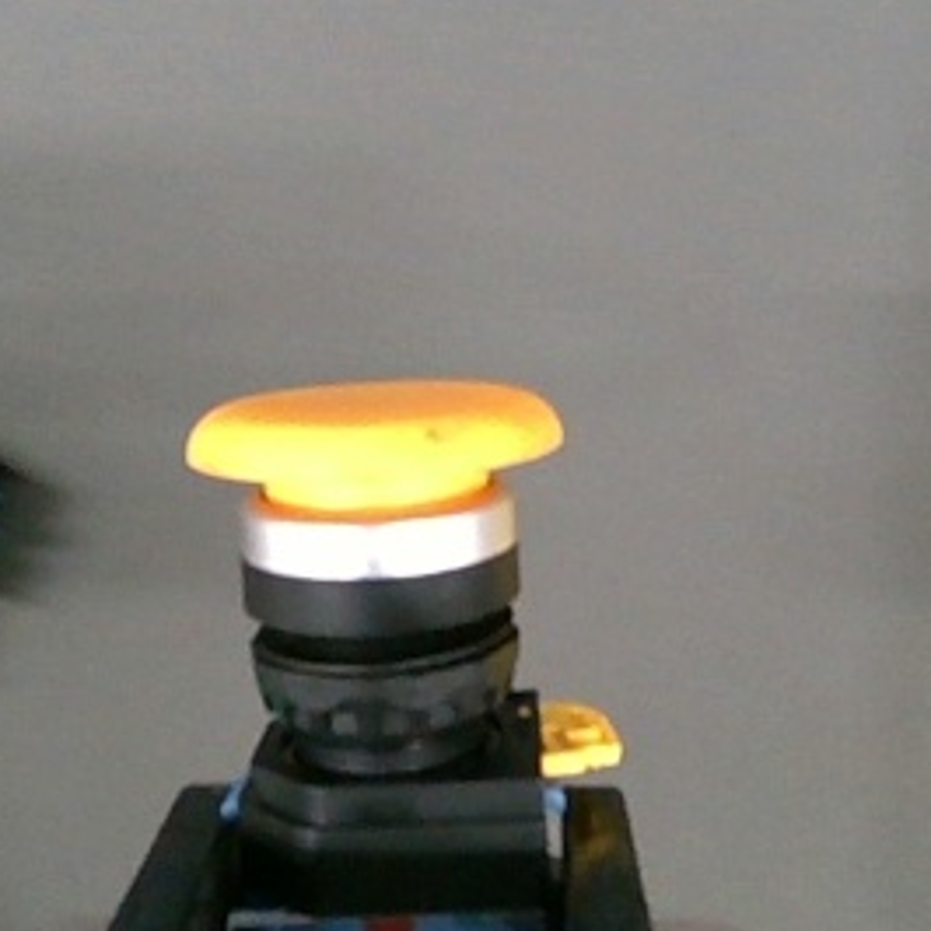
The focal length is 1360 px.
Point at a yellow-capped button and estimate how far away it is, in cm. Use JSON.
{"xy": [355, 449], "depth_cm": 13.7}
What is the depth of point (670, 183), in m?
0.33
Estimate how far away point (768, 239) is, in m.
0.33
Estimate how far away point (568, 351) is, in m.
0.35
